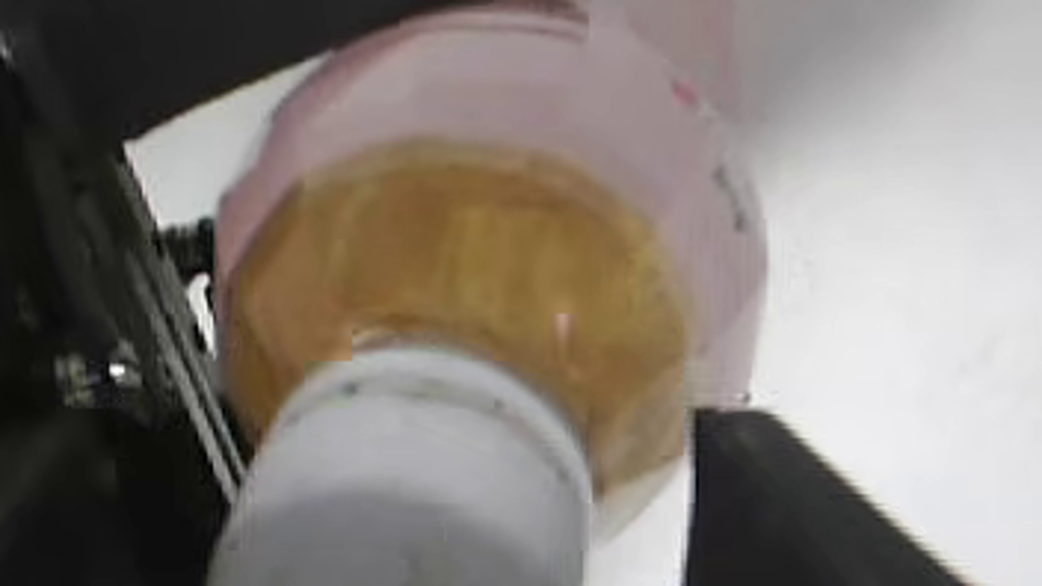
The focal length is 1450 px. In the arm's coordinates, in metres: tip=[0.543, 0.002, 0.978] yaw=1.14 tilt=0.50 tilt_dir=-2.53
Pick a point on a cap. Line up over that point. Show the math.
Cap: at (395, 566)
Spot straight below the gripper: (392, 517)
Error right in the image ≈ 0.008 m
Error up in the image ≈ 0.004 m
Image right, in the arm's axes = (cos(yaw), sin(yaw)) = (cos(1.14), sin(1.14)) = (0.418, 0.909)
Image up, in the arm's axes = (-sin(yaw), cos(yaw)) = (-0.909, 0.418)
Move = error right · image right + error up · image up = 0.008 · (0.418, 0.909) + 0.004 · (-0.909, 0.418) = (0.000, 0.009) m
Target = tip + move = (0.543, 0.002) + (0.000, 0.009) = (0.543, 0.011) m
Length of the move = √(0.000² + 0.009²) = 0.009 m
Lined up before the move (within 0.02 m)? 0.009 < 0.02, so yes
